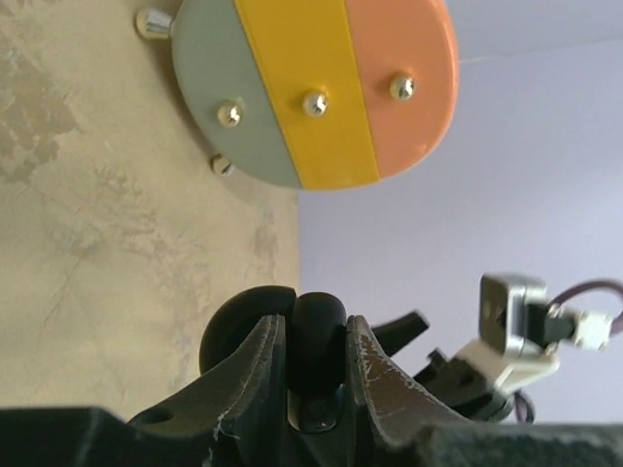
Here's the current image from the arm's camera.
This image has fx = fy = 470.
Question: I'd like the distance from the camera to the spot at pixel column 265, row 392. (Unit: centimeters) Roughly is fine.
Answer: The spot at pixel column 265, row 392 is at a depth of 8 cm.

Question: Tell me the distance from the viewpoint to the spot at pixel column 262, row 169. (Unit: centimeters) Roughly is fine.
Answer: The camera is separated from the spot at pixel column 262, row 169 by 47 cm.

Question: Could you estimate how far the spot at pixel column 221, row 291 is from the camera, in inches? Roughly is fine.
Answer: Seen from the camera, the spot at pixel column 221, row 291 lies at a depth of 20 in.

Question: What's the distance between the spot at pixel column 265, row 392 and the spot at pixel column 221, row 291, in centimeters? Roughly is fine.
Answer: Taking depth into account, the spot at pixel column 265, row 392 and the spot at pixel column 221, row 291 are 43 cm apart.

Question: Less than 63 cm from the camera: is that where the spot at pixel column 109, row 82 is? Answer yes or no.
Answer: yes

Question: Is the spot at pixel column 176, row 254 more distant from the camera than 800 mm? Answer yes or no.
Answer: no

